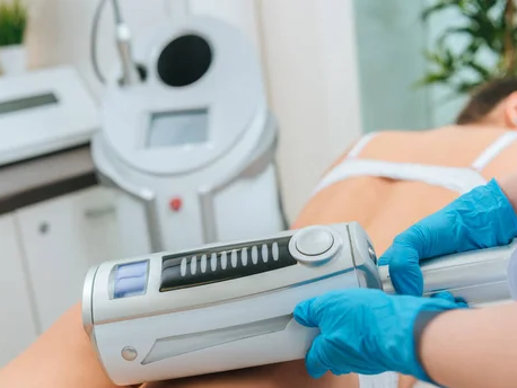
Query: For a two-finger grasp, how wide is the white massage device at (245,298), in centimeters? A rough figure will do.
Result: 13 cm
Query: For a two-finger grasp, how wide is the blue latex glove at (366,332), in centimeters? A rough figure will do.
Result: 8 cm
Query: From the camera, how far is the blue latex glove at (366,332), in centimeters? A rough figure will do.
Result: 105 cm
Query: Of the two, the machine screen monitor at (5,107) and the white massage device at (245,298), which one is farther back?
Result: The machine screen monitor
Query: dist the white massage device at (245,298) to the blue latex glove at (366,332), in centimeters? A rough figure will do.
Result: 13 cm
